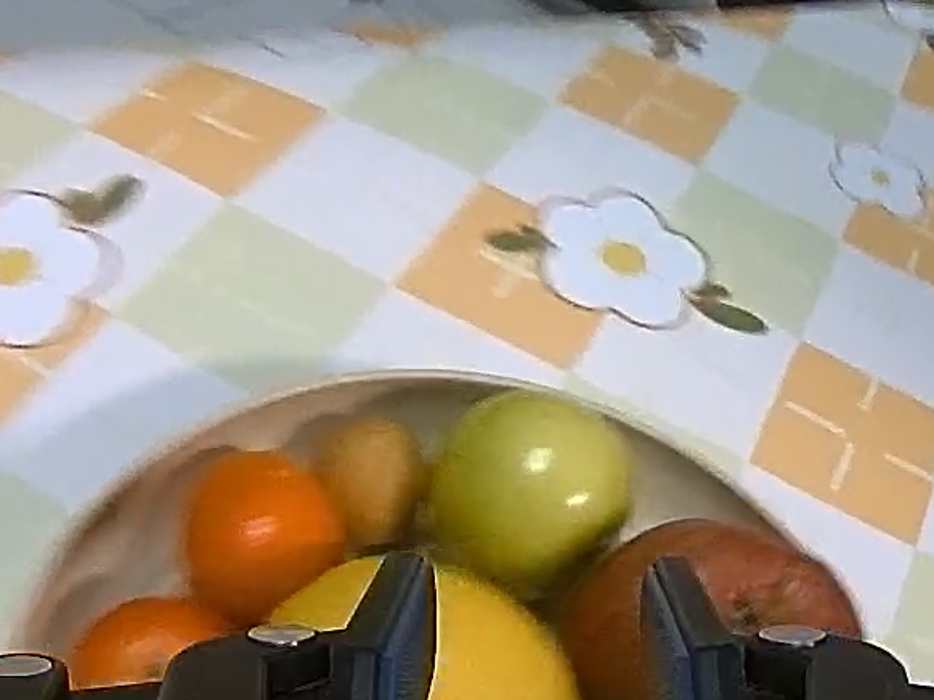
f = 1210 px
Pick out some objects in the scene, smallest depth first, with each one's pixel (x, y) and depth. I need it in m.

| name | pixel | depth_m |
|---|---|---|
| orange fruit | [135, 641] | 0.216 |
| orange fruit | [259, 527] | 0.237 |
| green apple | [523, 487] | 0.250 |
| yellow fruit | [371, 466] | 0.262 |

